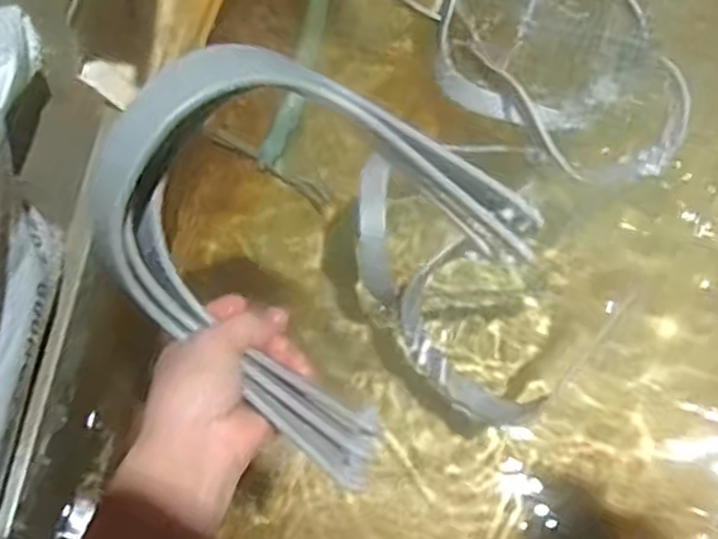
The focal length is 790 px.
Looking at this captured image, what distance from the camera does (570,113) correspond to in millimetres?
757

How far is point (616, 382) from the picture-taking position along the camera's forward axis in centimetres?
78.0

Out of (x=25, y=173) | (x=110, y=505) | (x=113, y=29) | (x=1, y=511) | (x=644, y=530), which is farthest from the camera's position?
(x=25, y=173)

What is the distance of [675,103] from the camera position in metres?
0.759

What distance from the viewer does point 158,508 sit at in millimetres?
365

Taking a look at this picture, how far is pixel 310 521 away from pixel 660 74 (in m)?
0.551

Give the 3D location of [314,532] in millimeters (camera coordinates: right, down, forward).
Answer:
(-43, 252, 759)

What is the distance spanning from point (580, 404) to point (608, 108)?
0.286 metres

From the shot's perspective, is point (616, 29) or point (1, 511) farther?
point (616, 29)

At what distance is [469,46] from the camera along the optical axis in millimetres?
782

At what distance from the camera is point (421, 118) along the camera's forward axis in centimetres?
85.4

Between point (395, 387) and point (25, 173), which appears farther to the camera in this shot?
point (25, 173)

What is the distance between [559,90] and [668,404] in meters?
0.324

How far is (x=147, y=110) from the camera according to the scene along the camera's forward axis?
0.380 metres

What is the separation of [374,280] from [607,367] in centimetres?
25.2

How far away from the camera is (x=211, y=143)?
2.736 feet

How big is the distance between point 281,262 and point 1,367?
37.9 centimetres

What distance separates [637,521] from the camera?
2.416 ft

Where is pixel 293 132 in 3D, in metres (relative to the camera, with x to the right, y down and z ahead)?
(-0.073, -0.154, 0.886)

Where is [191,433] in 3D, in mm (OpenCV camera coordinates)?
(-82, 80, 385)

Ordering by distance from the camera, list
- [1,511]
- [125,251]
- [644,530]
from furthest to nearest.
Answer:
[644,530] > [1,511] > [125,251]

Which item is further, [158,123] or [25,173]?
[25,173]

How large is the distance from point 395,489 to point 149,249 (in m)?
0.422
